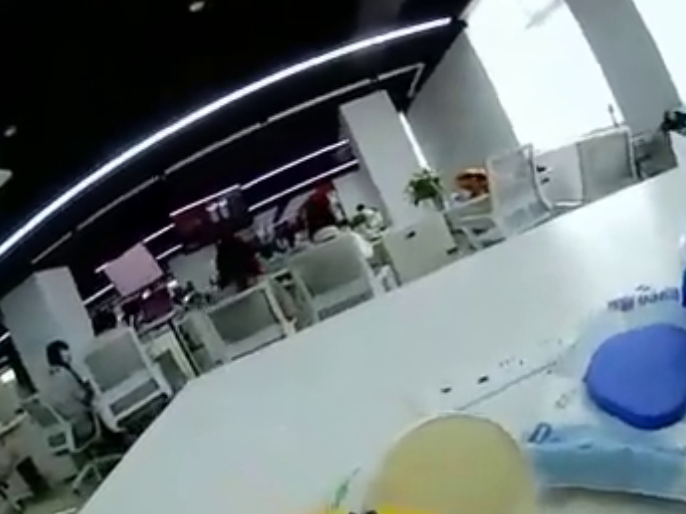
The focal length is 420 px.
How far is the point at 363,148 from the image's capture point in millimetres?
5552

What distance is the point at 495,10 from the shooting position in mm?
3914

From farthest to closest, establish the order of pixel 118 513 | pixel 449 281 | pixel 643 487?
1. pixel 449 281
2. pixel 118 513
3. pixel 643 487

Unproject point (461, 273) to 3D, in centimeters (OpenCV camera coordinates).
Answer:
(23.4, 3.1, 80.7)

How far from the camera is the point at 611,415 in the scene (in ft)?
0.642

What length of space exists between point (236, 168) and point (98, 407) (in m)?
3.764

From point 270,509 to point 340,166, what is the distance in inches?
222.25

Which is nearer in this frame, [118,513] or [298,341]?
[118,513]

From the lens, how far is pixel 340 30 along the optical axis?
13.904 feet

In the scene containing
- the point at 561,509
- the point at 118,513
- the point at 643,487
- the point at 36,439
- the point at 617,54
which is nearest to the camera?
the point at 643,487

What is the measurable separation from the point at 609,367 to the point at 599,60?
3589 mm

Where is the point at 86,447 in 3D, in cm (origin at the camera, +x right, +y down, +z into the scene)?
(-224.8, 152.9, 283.2)

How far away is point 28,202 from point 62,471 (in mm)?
3017

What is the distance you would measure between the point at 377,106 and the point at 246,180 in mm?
2076

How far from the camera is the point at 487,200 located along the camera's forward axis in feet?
9.881

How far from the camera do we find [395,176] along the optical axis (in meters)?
5.555

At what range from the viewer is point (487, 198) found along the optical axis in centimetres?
300.5

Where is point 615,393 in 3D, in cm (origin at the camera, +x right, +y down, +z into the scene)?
(16.4, 7.8, 20.3)

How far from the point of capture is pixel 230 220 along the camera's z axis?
4.027 m

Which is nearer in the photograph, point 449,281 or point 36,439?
point 449,281

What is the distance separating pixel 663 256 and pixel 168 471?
0.675m

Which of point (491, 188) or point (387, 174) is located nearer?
point (491, 188)

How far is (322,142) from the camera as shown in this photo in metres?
5.757
